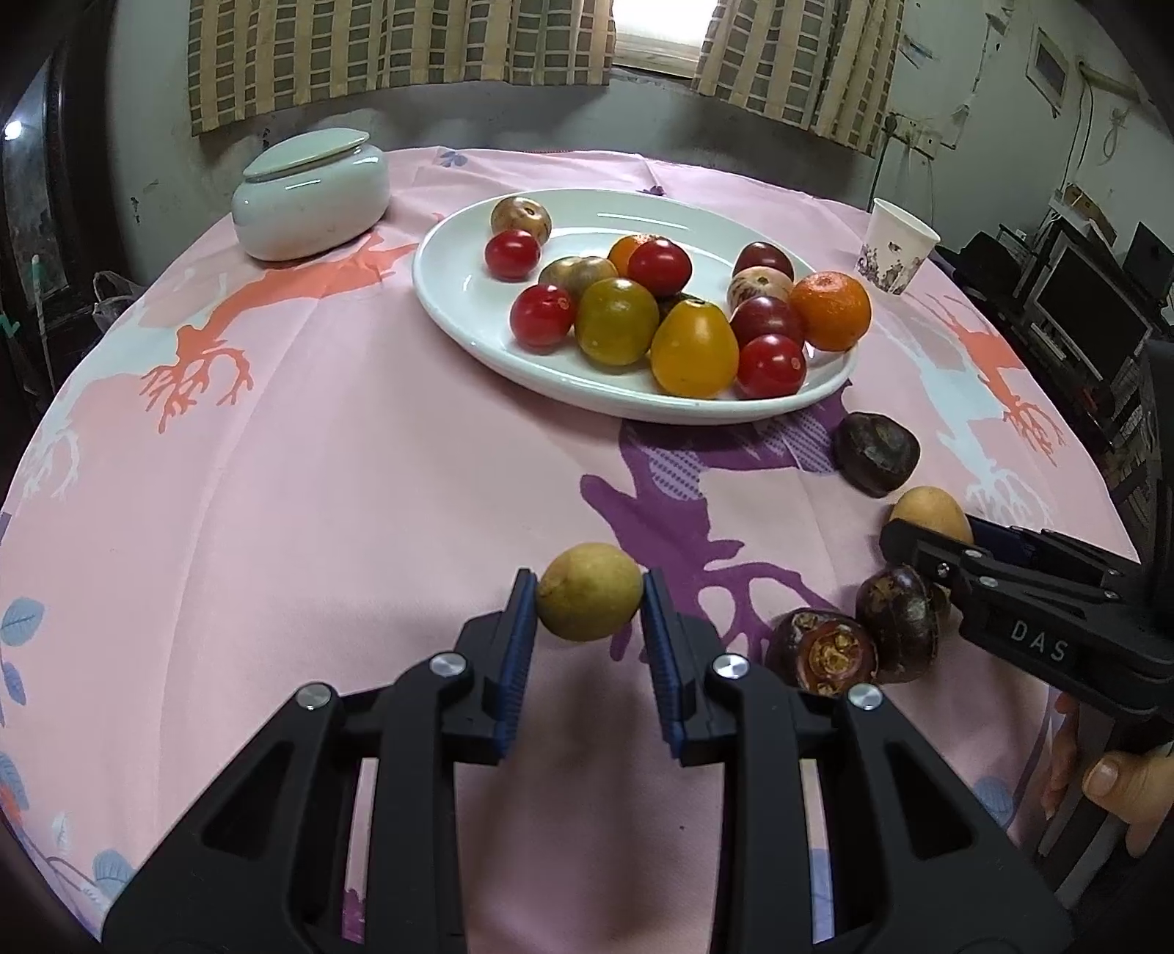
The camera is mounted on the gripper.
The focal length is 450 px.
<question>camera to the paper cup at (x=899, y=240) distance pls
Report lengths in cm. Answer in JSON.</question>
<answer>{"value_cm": 28.6}</answer>
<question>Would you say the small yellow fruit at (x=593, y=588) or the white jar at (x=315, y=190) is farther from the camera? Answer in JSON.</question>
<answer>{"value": "white jar"}</answer>
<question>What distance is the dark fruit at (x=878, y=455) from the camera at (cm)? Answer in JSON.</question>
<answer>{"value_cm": 17.6}</answer>
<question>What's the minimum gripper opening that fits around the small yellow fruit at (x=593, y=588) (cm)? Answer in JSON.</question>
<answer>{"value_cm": 2.7}</answer>
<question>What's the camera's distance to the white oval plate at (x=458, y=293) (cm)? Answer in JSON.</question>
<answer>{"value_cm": 22.7}</answer>
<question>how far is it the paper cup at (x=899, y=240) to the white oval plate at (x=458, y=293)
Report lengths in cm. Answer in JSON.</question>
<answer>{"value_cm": 36.1}</answer>
